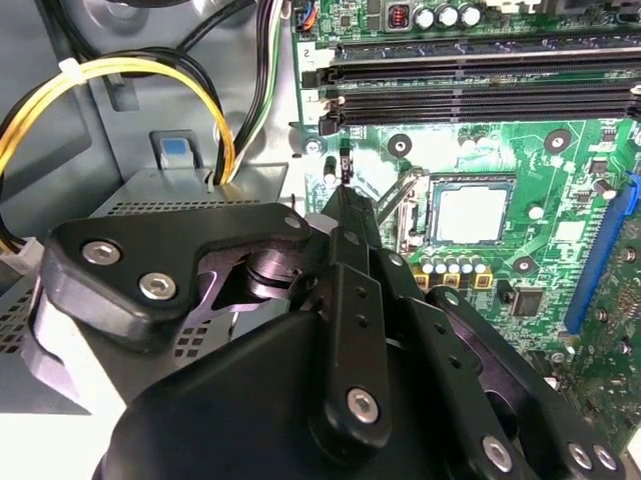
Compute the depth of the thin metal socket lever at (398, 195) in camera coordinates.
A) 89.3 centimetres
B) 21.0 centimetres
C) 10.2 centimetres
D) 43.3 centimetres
B

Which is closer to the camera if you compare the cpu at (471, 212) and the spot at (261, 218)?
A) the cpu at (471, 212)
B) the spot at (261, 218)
B

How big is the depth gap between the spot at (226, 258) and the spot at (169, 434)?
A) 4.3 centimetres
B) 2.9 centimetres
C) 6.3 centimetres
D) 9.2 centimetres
A

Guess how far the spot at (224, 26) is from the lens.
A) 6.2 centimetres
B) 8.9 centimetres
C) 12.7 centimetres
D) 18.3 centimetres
D

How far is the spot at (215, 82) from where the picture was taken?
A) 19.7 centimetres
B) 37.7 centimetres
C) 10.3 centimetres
A

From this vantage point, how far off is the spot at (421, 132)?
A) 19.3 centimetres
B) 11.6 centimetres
A

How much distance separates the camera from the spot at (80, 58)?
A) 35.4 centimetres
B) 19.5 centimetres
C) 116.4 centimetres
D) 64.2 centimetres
B

